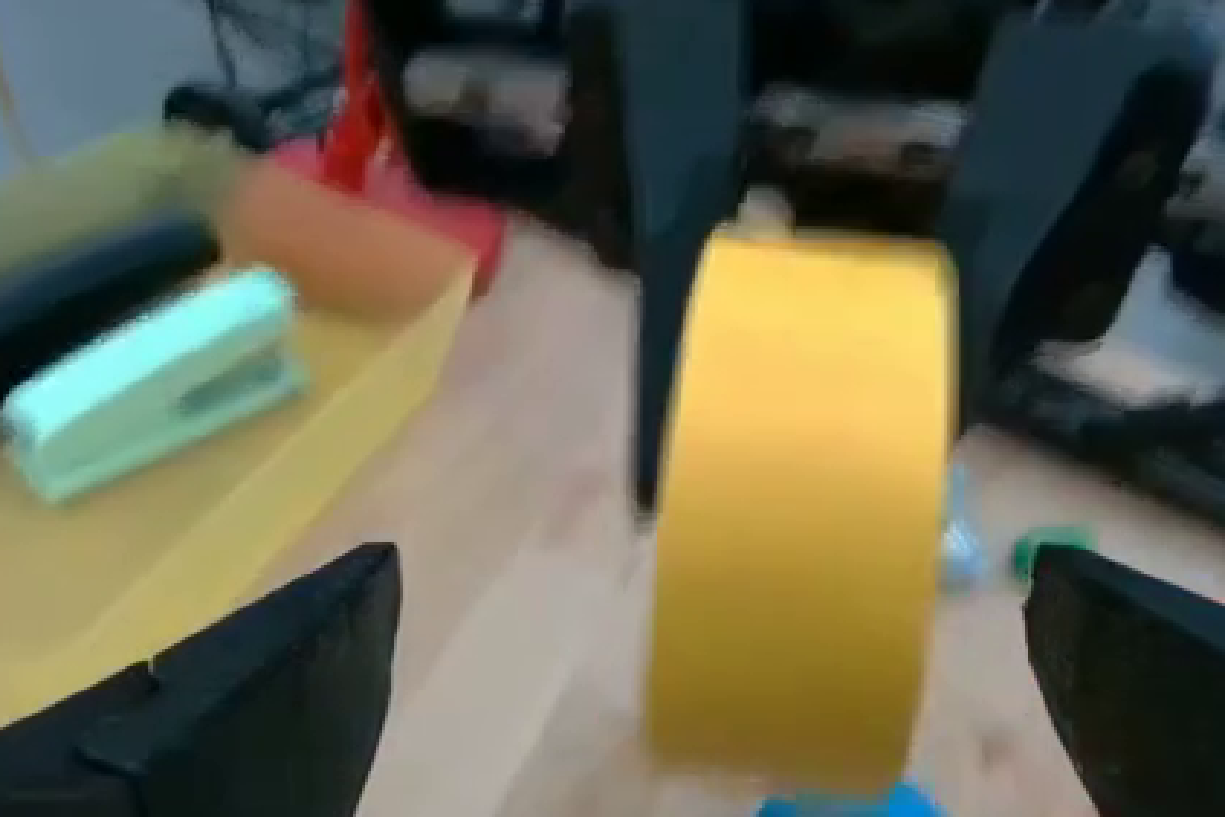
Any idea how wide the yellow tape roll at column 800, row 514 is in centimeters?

About 2.6 cm across.

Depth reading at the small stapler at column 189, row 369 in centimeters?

Around 37.4 cm.

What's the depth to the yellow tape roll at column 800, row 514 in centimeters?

The depth is 8.5 cm.

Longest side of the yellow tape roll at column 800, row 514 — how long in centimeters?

Somewhere around 5.5 cm.

